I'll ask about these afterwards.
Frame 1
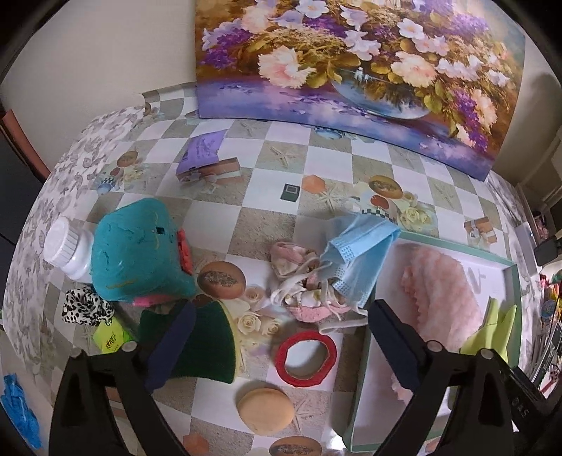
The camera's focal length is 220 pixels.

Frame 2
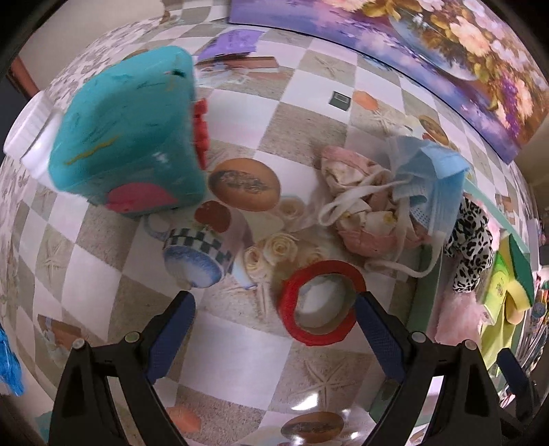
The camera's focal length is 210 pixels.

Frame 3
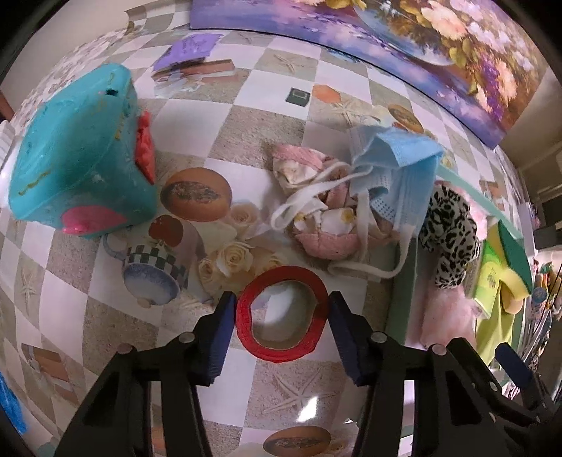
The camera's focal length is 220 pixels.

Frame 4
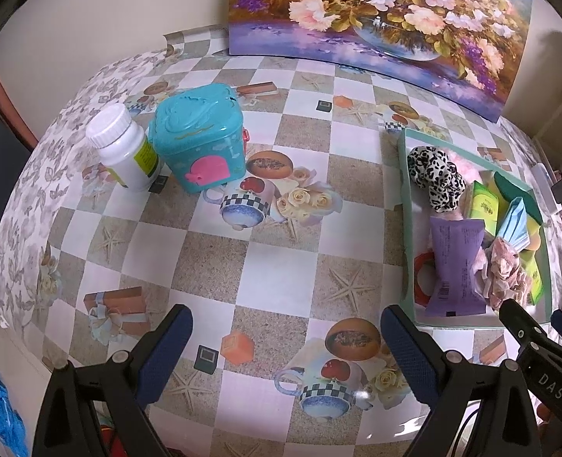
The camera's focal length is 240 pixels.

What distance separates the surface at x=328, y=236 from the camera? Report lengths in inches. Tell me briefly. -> The camera is 9.0 inches from the surface at x=328, y=236.
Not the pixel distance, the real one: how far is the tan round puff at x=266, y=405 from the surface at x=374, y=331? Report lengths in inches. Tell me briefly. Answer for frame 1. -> The distance is about 5.2 inches.
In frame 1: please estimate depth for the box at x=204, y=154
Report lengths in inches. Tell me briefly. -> Somewhere near 9.9 inches.
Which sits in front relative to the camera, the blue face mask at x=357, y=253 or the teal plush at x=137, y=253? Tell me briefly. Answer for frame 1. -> The teal plush is in front.
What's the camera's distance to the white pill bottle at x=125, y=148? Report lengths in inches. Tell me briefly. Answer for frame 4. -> 7.5 inches, roughly.
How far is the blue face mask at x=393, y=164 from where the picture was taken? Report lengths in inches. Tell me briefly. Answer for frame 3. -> Close to 3.7 inches.
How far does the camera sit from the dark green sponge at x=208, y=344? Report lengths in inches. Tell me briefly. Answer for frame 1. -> Depth: 6.4 inches.
